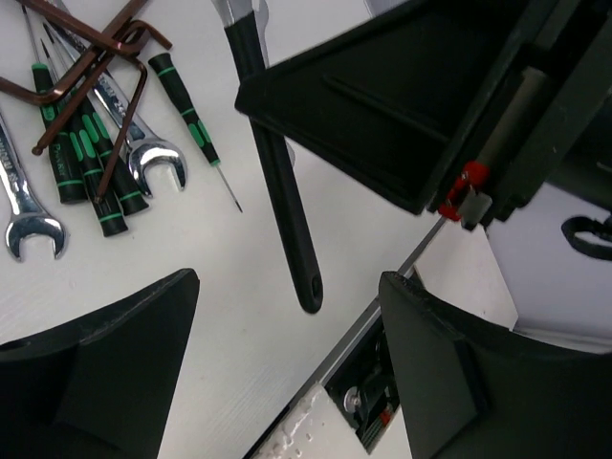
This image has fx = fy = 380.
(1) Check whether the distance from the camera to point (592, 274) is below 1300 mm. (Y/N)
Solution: Y.
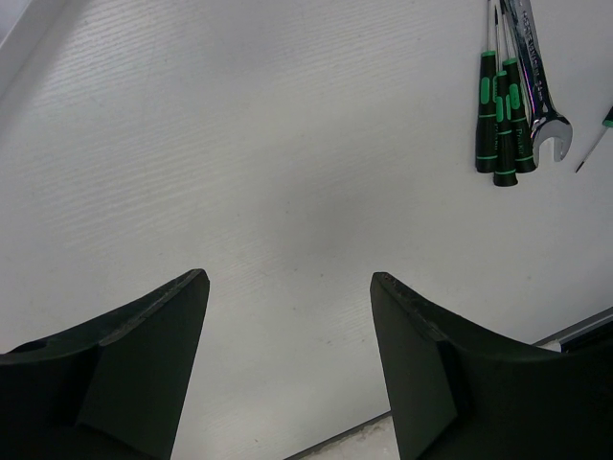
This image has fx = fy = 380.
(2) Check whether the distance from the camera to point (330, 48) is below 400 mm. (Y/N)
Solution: Y.
